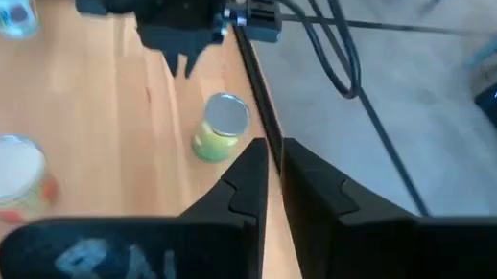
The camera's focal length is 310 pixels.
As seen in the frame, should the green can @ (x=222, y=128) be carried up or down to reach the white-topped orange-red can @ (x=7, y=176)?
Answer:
down
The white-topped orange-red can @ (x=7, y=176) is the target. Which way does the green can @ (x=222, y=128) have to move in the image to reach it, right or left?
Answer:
left
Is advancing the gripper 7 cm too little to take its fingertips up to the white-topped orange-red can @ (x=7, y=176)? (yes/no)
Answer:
yes
